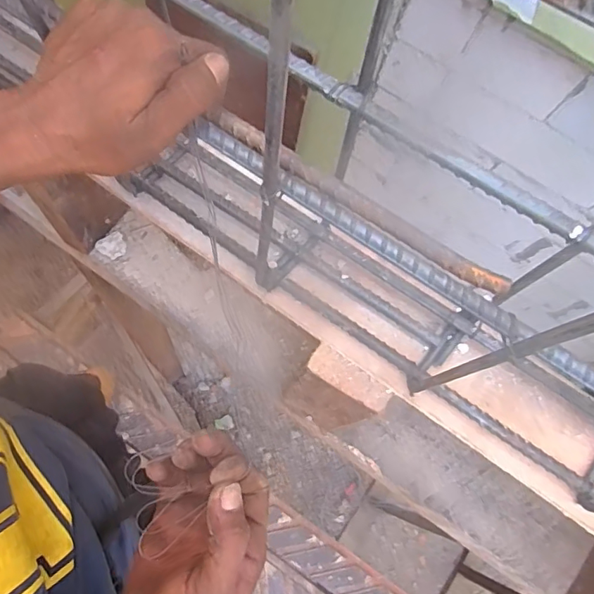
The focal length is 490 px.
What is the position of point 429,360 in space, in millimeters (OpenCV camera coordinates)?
(112, 57, 448)

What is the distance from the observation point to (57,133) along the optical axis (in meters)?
0.26

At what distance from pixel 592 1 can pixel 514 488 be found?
0.68 m

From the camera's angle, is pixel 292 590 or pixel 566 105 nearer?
pixel 292 590

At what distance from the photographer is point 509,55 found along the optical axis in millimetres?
1384

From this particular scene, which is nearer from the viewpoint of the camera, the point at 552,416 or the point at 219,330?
the point at 552,416

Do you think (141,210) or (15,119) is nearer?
(15,119)

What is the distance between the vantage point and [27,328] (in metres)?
1.26

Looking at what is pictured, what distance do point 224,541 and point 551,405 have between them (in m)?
0.33

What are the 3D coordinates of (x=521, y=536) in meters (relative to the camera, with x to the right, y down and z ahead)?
(0.283, 0.312, 0.663)

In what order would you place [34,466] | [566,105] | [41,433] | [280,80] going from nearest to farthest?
[280,80]
[34,466]
[41,433]
[566,105]

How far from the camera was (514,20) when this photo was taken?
130.4cm

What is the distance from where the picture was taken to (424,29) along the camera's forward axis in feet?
4.72

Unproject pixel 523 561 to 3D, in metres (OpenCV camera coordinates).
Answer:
(0.282, 0.339, 0.652)

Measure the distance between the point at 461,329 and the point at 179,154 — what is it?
1.013 ft

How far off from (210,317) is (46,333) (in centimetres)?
81.5

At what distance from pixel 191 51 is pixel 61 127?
8.3 centimetres

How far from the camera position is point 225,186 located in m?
0.48

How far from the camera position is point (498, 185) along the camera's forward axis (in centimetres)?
29.4

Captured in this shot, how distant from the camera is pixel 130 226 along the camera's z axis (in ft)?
2.41

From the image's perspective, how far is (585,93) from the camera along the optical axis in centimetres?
135.7

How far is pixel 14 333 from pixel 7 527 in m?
1.13

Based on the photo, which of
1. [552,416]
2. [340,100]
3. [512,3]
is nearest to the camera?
[340,100]
